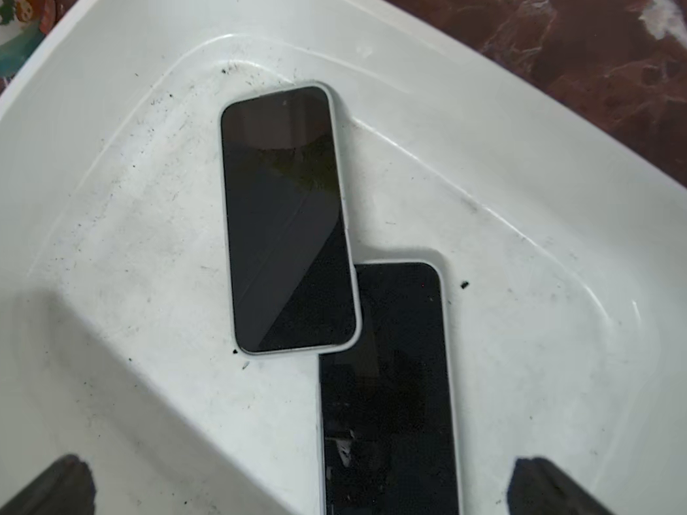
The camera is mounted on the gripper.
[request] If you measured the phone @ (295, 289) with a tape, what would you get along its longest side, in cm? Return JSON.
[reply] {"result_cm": 14.3}
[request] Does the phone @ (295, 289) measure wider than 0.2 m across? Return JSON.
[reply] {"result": false}
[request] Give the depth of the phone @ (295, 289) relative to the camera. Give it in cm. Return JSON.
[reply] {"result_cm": 25.0}
